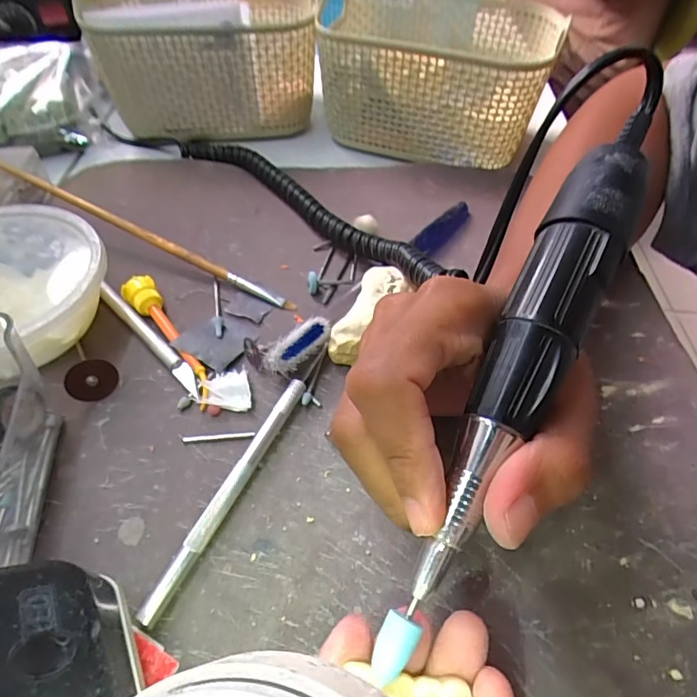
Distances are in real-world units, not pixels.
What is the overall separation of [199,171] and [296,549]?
287mm

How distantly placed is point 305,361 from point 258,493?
6.6 cm

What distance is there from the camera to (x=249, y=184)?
1.173 ft

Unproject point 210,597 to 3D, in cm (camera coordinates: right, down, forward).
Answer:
(-5.2, 9.5, 18.1)

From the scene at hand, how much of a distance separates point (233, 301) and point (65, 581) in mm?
171

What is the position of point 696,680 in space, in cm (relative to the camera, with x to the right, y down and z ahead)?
(12.2, 11.6, 16.8)

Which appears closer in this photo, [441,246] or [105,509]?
[105,509]

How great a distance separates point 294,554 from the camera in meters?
0.192

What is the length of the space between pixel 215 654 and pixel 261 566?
3.3cm

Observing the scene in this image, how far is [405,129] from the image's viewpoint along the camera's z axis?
36.0 cm

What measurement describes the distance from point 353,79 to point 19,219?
0.235 meters

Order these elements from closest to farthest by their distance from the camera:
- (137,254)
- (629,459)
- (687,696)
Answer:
(687,696) < (629,459) < (137,254)

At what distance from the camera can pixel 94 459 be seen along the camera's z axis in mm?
215

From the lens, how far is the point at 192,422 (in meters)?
0.229

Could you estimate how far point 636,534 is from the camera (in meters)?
0.201

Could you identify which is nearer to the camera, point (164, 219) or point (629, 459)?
point (629, 459)

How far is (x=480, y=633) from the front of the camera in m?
0.134

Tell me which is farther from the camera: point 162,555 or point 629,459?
point 629,459

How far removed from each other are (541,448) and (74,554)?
180mm

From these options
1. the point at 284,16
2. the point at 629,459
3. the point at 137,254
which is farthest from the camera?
the point at 284,16

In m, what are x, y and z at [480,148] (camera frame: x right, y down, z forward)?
(0.094, -0.142, 0.350)

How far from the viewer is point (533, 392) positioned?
0.141 metres

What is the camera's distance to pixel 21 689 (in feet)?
0.366
